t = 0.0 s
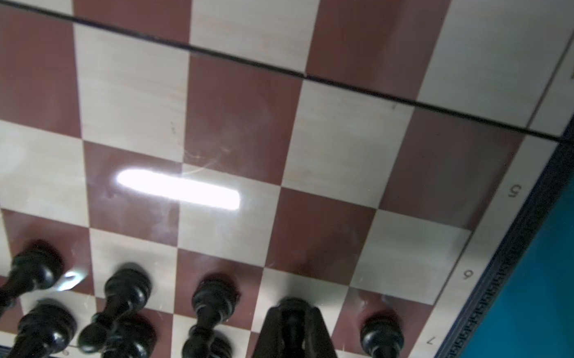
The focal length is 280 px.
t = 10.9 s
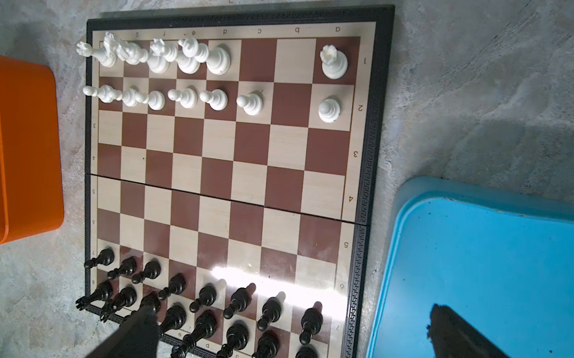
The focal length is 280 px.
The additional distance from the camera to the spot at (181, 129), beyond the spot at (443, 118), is 56 millimeters.
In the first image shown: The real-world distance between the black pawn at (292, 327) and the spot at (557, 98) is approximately 101 millimeters.
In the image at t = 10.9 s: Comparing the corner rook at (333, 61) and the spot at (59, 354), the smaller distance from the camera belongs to the corner rook at (333, 61).
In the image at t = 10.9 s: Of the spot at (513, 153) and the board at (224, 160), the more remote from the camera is the board at (224, 160).
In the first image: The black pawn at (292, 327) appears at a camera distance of 98 millimeters.
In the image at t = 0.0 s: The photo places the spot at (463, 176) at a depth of 81 millimeters.
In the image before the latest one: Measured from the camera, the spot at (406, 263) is 95 millimeters away.
